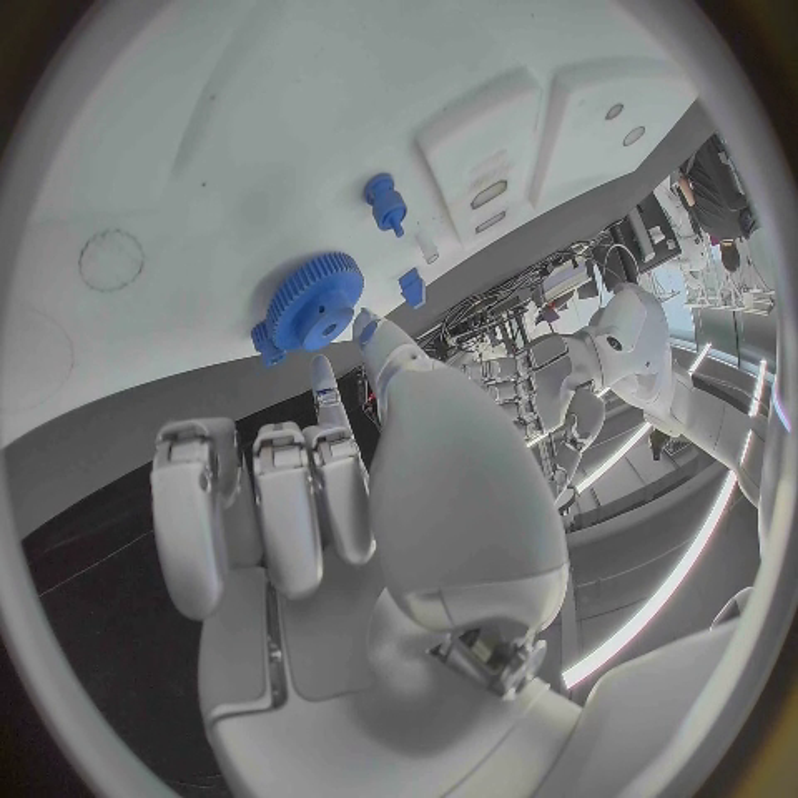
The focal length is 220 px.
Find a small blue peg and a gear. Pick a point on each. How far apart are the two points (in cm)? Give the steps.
Small blue peg: pixel (384, 205), depth ≈ 7.6 cm
Gear: pixel (308, 301), depth ≈ 10.8 cm
Difference in the image plane ≈ 4.6 cm
Depth difference = 10.8 - 7.6 = 3.2 cm
Straight-line distance = sqrt(difference in the image plane^2 + depth difference^2) = sqrt(4.6^2 + 3.2^2) = 5.6 cm
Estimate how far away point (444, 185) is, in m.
0.083
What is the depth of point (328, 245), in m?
0.098
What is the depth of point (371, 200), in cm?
7.9
